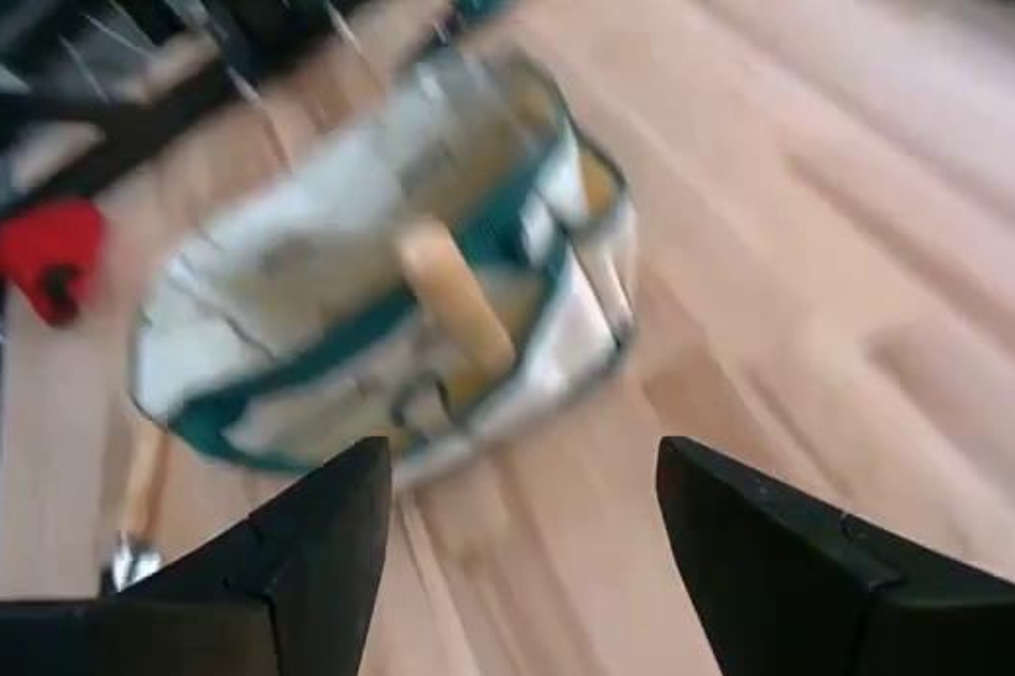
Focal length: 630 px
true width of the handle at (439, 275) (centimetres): 2
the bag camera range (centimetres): 22
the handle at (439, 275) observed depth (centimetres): 19
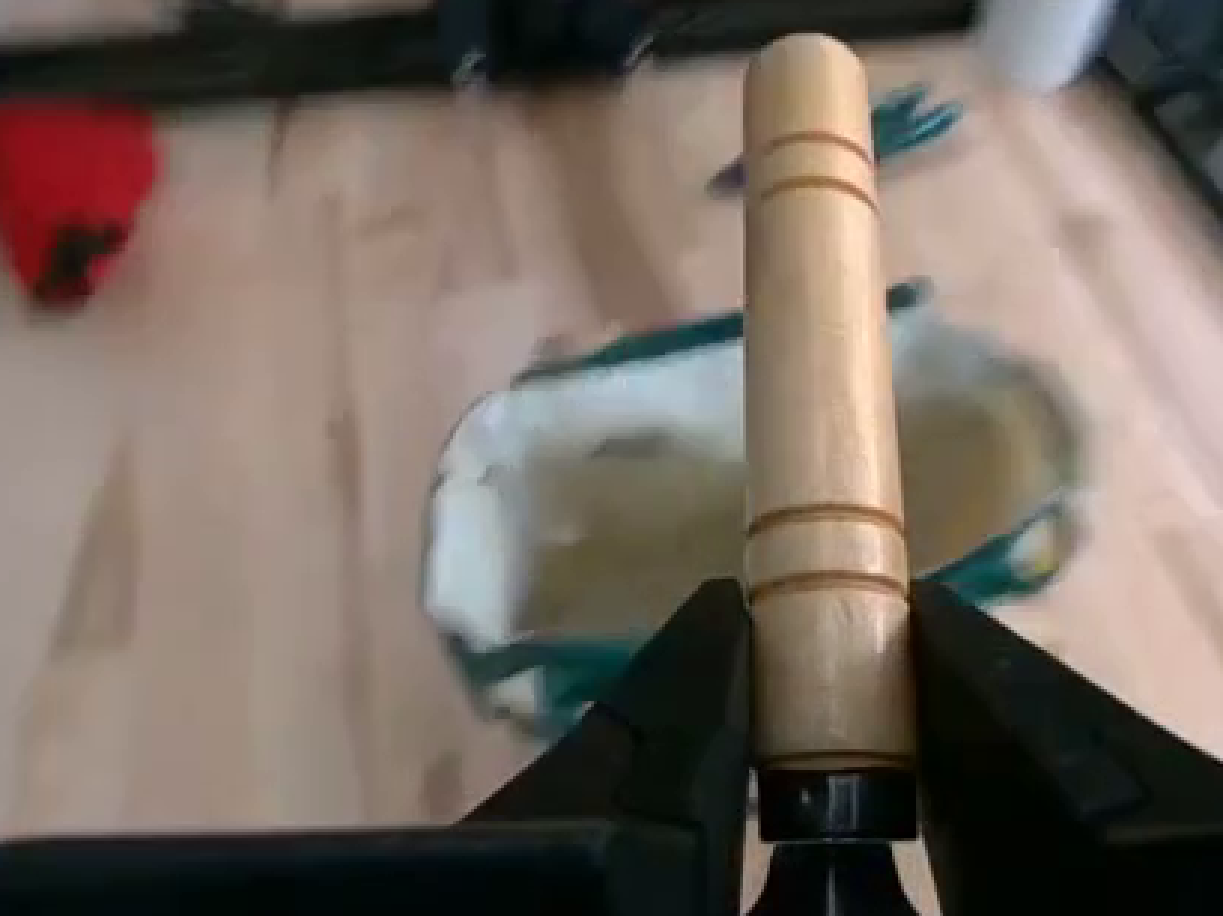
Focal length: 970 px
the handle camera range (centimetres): 10
